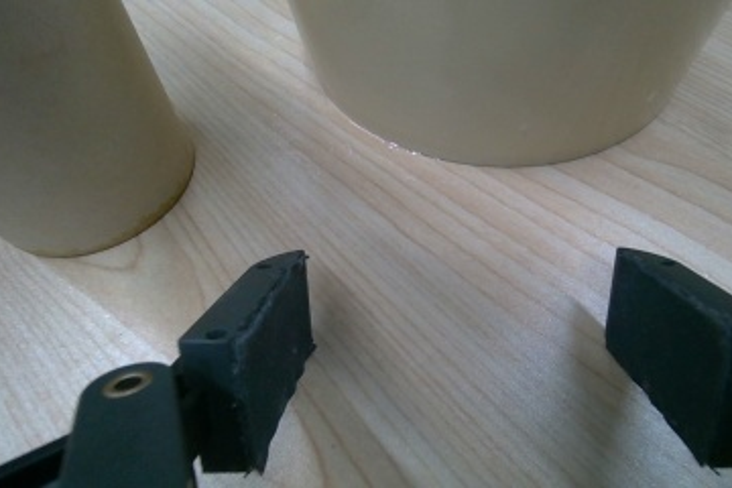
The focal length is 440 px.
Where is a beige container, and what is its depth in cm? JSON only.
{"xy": [491, 82], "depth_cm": 10.6}
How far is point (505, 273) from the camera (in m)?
0.11
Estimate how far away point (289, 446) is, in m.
0.09
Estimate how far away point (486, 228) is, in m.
0.12
